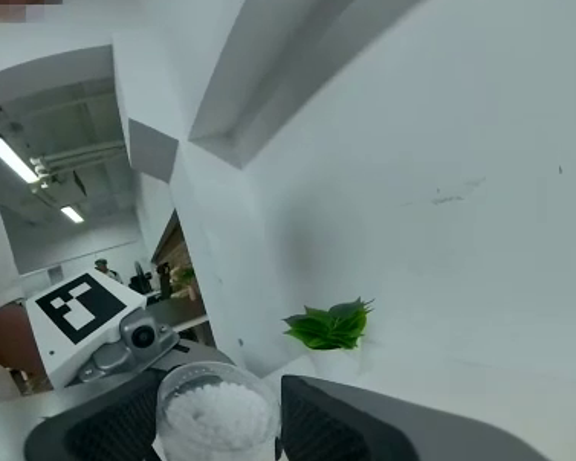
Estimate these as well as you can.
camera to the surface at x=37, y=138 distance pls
Estimated at 174.9 centimetres.

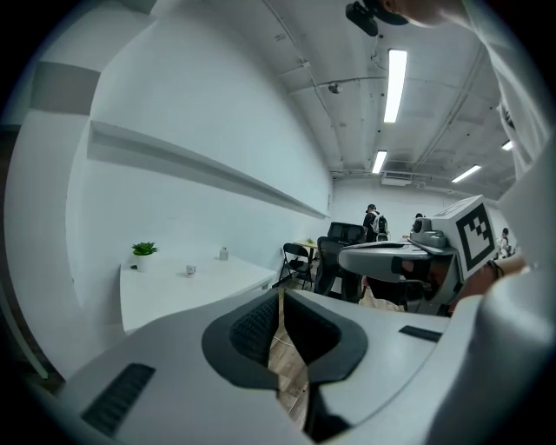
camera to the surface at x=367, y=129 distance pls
Estimated at 221.5 centimetres.

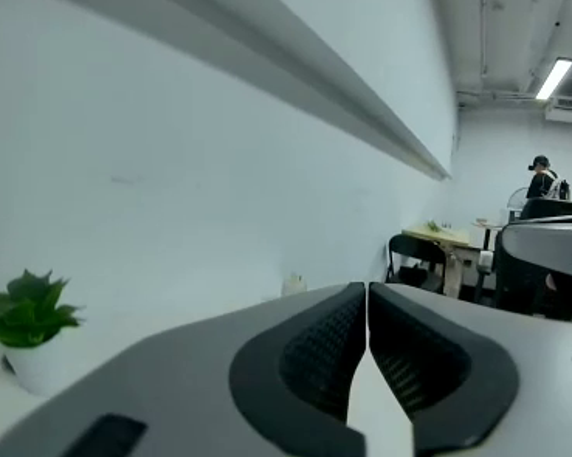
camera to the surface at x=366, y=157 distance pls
Estimated at 118.6 centimetres.

